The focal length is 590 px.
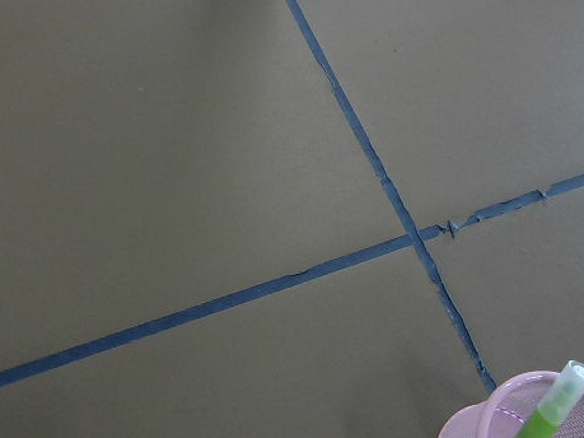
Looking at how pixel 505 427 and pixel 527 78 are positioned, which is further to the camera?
pixel 527 78

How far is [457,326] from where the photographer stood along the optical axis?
0.454 m

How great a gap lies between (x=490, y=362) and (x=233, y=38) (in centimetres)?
36.5

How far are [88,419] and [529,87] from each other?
477 millimetres

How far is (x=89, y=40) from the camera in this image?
548 mm

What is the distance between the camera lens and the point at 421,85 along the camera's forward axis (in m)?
0.553

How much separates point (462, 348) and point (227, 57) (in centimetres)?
32.9

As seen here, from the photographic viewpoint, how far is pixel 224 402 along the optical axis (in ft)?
1.372

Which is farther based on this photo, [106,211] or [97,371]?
[106,211]

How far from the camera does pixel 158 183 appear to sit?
0.488 m

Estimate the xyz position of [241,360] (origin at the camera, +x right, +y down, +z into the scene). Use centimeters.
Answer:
(-3.6, 10.2, 43.2)

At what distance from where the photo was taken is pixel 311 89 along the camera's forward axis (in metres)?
0.542

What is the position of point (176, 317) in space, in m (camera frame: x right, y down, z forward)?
(-0.085, 0.072, 0.442)

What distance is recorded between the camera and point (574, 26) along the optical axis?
0.603m

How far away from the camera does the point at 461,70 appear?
56.5 centimetres

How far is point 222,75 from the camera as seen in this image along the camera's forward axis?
0.541m

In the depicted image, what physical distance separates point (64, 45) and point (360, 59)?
10.93 inches

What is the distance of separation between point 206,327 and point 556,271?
282mm

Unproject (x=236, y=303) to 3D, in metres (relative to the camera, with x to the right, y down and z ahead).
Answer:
(-0.042, 0.063, 0.450)

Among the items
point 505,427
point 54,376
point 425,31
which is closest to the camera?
point 505,427

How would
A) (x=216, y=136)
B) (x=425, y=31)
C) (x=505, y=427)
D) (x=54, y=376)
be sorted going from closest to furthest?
(x=505, y=427) < (x=54, y=376) < (x=216, y=136) < (x=425, y=31)

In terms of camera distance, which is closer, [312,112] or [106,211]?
[106,211]

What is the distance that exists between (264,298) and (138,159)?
160mm
